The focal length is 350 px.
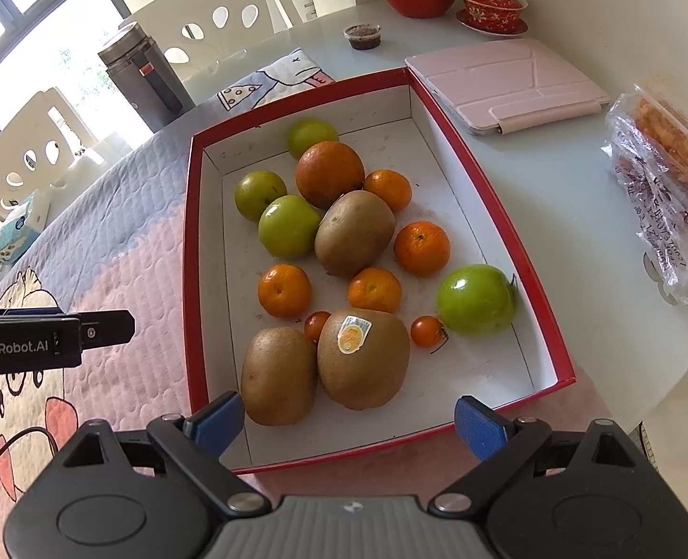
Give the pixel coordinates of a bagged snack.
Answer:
(667,191)

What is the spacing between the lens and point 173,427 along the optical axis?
0.257ft

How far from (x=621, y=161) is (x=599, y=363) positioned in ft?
0.660

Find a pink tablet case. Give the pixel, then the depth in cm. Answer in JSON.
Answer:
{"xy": [505, 84], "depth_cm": 36.5}

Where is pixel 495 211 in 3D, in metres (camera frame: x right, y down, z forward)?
(0.099, -0.046, 0.216)

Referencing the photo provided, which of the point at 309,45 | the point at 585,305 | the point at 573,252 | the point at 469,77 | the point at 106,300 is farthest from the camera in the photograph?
the point at 309,45

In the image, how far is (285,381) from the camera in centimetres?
20.7

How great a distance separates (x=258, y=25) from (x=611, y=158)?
2.319ft

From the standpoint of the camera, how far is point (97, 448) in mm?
67

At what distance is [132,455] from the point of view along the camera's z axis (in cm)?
7.3

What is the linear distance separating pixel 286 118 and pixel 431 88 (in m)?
0.194

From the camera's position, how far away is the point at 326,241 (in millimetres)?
250

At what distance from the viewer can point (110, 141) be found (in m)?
0.525

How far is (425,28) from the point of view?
1.558ft

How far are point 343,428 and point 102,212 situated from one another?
41.3 cm

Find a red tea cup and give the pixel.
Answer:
[492, 5]

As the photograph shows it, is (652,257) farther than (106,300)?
No

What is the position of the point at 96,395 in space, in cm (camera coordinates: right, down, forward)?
(-25.3, 11.1, 28.0)

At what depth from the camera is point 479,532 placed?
0.043 meters

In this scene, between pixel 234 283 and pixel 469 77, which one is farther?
pixel 469 77

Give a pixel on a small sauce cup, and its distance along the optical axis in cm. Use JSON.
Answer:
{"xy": [362, 34], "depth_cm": 44.5}

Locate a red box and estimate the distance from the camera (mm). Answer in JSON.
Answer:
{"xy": [193, 243], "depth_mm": 256}
